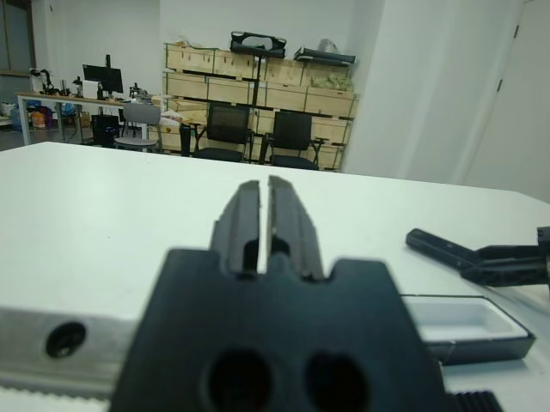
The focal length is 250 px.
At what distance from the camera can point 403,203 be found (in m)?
0.517

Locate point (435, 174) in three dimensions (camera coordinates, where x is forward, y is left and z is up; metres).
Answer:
(2.675, -1.853, 0.346)

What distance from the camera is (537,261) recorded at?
236 millimetres

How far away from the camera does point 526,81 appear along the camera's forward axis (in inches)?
77.00

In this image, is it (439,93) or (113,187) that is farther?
(439,93)

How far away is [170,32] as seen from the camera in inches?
118.34

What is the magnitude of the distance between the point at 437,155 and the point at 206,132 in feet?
7.821

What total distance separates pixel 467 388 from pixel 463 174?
3.189 meters

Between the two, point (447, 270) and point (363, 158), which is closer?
point (447, 270)

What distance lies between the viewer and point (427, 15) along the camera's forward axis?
2244mm

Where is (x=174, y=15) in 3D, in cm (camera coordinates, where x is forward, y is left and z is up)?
(295.0, 99.5, 224.7)

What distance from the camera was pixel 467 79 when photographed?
2338 millimetres

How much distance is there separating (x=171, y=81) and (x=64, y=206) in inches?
124.50

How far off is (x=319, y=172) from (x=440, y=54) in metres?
2.600

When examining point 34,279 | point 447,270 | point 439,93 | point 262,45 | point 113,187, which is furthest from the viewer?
point 262,45

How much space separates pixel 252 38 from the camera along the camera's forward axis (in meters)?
2.870

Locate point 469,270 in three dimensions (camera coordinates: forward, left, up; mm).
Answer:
(271, -226, -69)

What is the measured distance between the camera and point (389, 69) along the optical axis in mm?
2447

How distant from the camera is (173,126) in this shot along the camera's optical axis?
2.724 meters

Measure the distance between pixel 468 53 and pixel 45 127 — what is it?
491.7 centimetres

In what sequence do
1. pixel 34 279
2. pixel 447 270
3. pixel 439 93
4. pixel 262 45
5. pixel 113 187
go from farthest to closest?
pixel 262 45
pixel 439 93
pixel 113 187
pixel 447 270
pixel 34 279

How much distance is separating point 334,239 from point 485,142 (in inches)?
114.71
